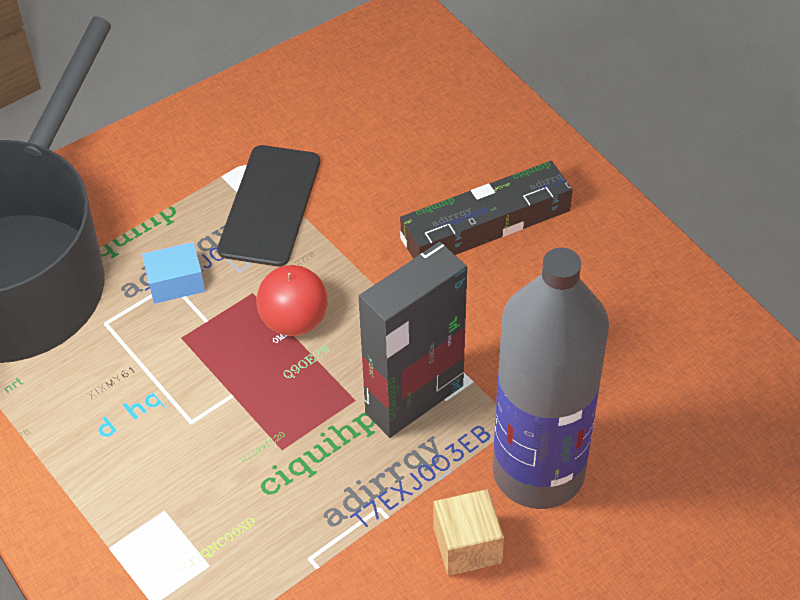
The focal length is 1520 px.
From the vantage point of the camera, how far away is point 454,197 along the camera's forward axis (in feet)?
5.240

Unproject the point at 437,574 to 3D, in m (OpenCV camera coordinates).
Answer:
(0.034, 0.248, 1.374)

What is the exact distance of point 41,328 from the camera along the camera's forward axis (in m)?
1.498

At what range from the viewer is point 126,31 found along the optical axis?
291.2 cm

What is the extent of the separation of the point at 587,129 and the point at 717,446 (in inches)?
53.69

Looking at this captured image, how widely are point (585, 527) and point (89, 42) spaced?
0.719 metres

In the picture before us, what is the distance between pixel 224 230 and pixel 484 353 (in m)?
0.312

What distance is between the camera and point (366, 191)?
1653mm

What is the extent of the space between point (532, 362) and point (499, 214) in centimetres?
37.5

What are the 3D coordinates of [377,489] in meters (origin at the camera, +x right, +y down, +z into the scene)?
(-0.021, 0.178, 1.427)

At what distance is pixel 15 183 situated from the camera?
1.595 metres

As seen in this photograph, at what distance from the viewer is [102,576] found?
1.377 m

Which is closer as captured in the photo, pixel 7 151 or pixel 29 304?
pixel 29 304

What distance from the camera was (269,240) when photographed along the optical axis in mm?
1602

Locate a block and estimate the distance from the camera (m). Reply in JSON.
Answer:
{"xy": [468, 532], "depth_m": 1.342}

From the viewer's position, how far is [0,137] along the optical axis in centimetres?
274.8

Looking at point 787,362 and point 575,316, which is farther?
point 787,362

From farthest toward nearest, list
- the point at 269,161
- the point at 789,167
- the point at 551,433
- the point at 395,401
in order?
the point at 789,167
the point at 269,161
the point at 395,401
the point at 551,433
